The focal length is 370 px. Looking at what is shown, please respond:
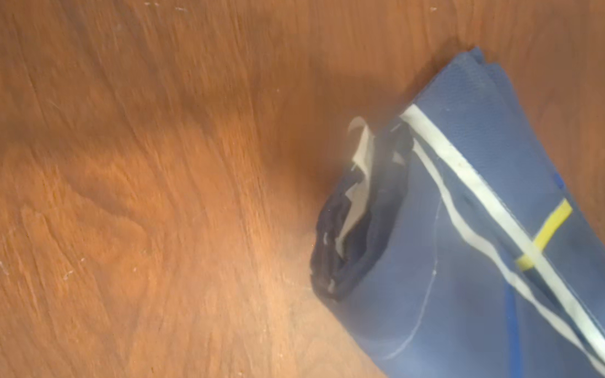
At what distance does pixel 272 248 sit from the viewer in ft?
0.61

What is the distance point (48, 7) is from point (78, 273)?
107 mm

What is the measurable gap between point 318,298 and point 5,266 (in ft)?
0.48

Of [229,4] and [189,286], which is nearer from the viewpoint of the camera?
[229,4]

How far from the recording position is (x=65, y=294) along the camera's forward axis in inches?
6.83

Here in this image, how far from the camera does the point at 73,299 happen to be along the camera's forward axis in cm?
17.5

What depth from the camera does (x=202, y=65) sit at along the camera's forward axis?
0.16m

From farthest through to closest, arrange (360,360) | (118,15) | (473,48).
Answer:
(360,360)
(473,48)
(118,15)

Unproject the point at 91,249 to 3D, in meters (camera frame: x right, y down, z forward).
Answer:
(-0.097, 0.026, 0.171)

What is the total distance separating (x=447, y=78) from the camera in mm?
178

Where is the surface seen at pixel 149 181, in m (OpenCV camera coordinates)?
(-0.069, -0.003, 0.168)

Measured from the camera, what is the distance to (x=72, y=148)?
16.0 cm

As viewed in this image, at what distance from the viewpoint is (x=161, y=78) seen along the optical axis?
160mm

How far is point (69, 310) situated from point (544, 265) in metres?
0.25

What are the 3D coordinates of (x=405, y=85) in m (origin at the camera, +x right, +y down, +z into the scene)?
(0.049, -0.046, 0.178)

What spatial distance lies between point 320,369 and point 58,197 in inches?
6.10

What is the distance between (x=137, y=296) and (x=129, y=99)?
8.7 centimetres

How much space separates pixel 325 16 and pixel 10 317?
19.4 cm

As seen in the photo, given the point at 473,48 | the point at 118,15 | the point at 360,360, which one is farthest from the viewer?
the point at 360,360

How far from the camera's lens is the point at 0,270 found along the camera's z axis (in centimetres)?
16.6

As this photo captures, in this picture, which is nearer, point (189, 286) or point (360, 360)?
point (189, 286)

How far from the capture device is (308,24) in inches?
6.48

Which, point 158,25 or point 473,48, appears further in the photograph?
point 473,48
